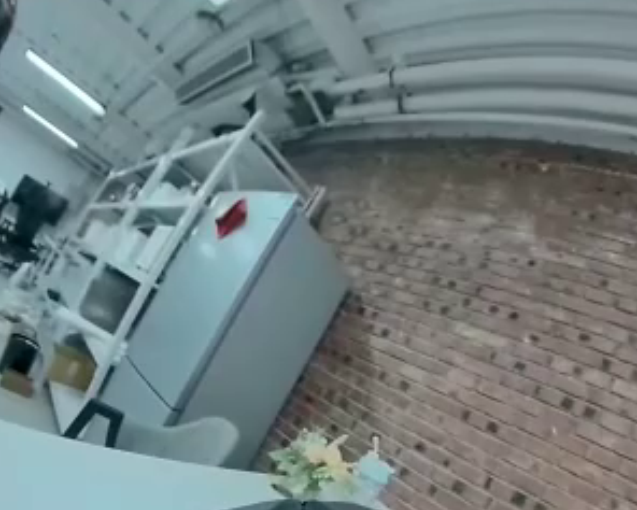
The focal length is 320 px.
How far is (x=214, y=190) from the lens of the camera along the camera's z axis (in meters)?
1.515

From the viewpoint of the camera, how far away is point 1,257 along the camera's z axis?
3.175 m

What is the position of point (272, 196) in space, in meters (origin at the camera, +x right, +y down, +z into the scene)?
(-0.170, -0.220, 1.232)

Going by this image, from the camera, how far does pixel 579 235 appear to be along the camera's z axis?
46.64 inches

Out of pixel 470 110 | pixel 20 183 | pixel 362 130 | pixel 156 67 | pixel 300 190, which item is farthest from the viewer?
pixel 20 183

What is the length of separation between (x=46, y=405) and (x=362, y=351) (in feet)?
6.302

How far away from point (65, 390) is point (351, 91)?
240.4cm

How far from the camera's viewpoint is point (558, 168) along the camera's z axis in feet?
4.652

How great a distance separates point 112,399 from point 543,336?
5.607 ft

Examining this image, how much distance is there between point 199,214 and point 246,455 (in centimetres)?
113.8

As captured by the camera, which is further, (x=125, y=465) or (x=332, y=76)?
(x=332, y=76)

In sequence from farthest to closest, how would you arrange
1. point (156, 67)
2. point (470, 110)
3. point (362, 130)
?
point (156, 67)
point (362, 130)
point (470, 110)

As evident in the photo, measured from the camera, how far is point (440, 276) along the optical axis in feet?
4.582

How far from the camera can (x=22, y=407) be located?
50.18 inches

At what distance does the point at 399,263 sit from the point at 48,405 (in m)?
2.203

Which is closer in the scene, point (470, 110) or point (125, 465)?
point (125, 465)

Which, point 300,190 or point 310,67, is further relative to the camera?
point 310,67

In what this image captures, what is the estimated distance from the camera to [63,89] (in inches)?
118.63

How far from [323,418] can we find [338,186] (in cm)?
143.2

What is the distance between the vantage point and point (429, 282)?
4.618 feet

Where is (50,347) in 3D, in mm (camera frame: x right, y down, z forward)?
(-1682, 491, 1601)

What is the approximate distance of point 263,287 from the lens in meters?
1.125

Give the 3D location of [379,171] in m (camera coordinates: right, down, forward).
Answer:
(0.370, -0.515, 2.017)
